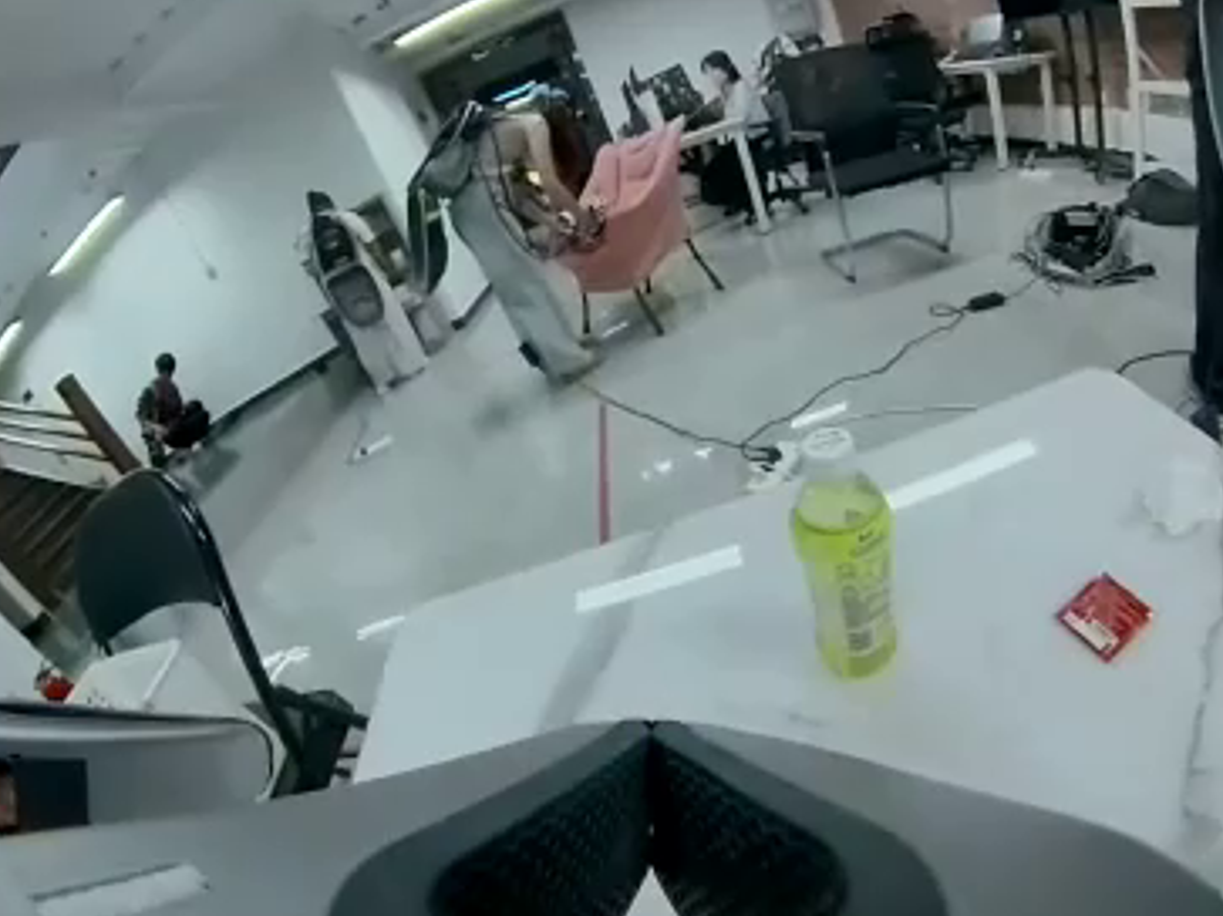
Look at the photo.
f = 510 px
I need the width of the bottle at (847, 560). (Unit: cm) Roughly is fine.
6 centimeters
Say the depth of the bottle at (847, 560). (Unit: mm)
289 millimeters
